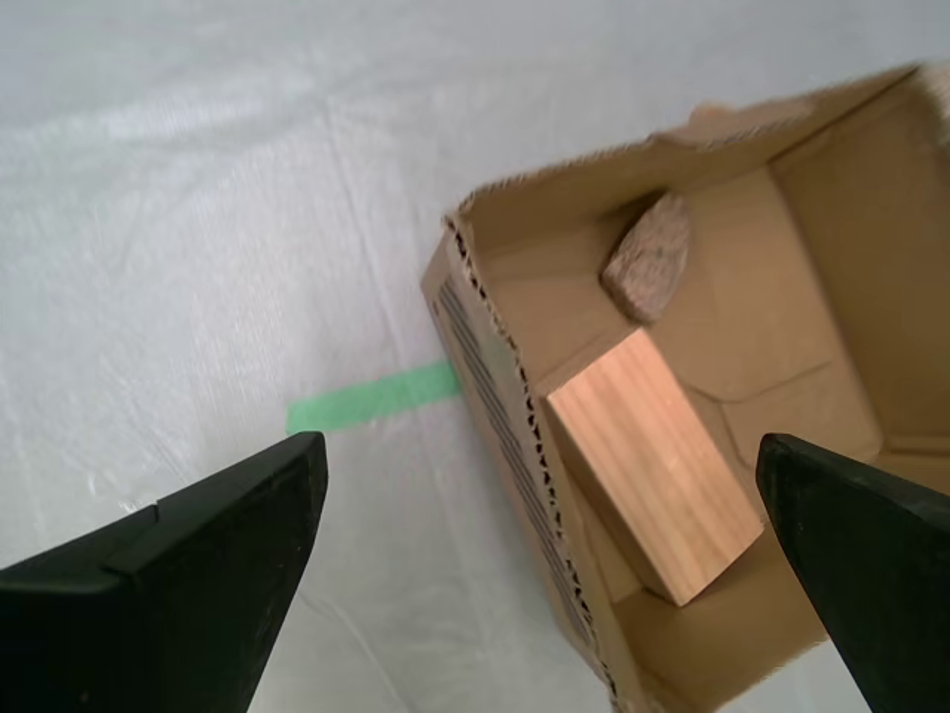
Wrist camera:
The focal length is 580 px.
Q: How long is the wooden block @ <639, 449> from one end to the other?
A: 11.9 centimeters
